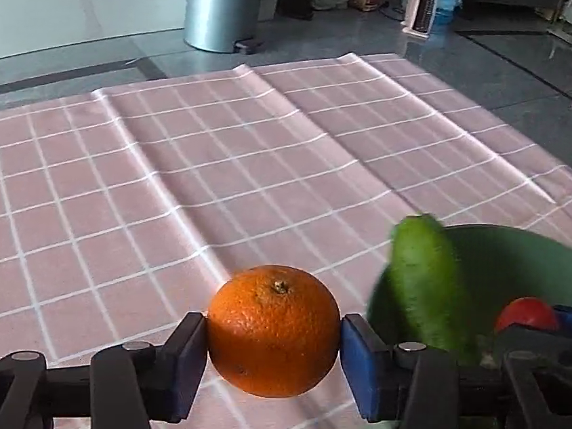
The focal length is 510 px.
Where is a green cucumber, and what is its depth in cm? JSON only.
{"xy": [429, 289], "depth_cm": 21.7}
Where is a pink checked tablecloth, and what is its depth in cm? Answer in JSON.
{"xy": [73, 214], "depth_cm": 35.4}
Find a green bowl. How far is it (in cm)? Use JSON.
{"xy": [547, 261], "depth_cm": 28.5}
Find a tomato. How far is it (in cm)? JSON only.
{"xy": [527, 314], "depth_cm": 16.1}
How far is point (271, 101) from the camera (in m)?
0.531
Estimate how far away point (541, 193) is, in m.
0.476
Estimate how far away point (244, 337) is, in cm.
13.6
